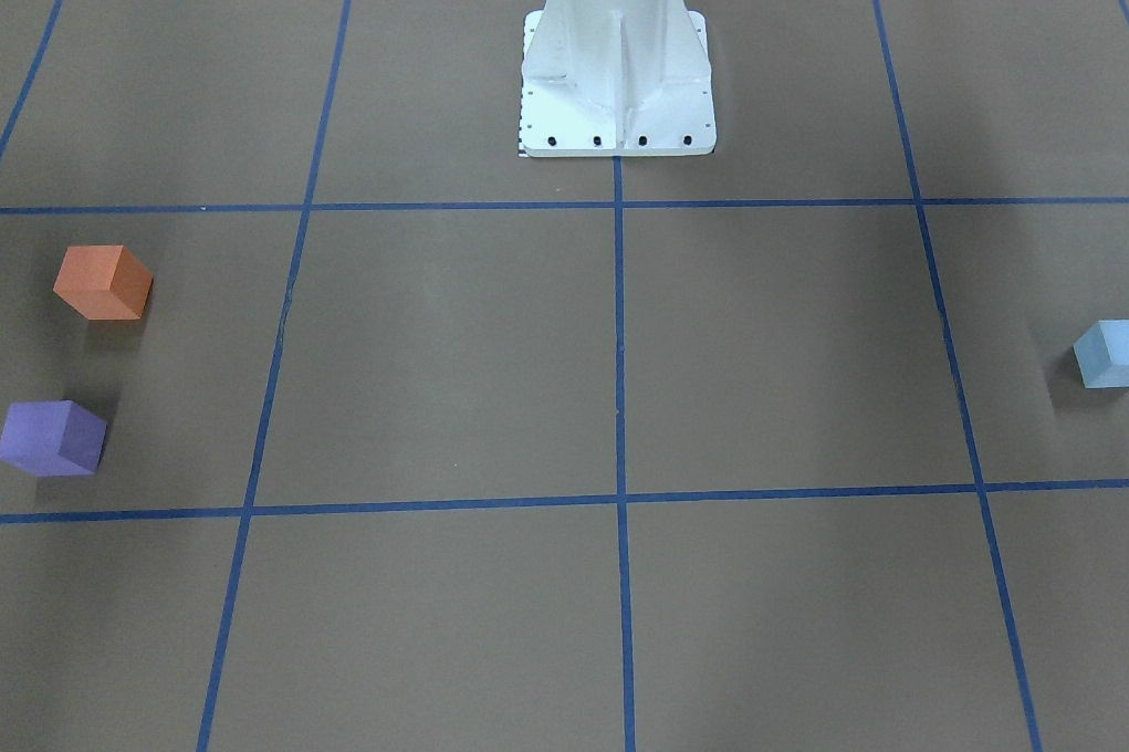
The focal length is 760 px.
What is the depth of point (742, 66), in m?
1.113
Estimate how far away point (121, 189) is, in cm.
96.7
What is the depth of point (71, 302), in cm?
86.9
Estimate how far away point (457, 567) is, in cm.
79.6
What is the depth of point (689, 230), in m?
0.985
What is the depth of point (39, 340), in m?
0.881
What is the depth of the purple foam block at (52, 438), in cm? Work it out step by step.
True size ≈ 7.8 cm
Opposite edges: (52, 401), (52, 474)
Apparent size = 474 − 401 = 73 px
Depth = focal length × true size ÷ apparent size = 760 × 7.8 ÷ 73 = 81.2 cm
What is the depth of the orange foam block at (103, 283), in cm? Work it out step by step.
True size ≈ 8.5 cm
Opposite edges: (103, 246), (103, 320)
Apparent size = 320 − 246 = 74 px
Depth = focal length × true size ÷ apparent size = 760 × 8.5 ÷ 74 = 87.3 cm
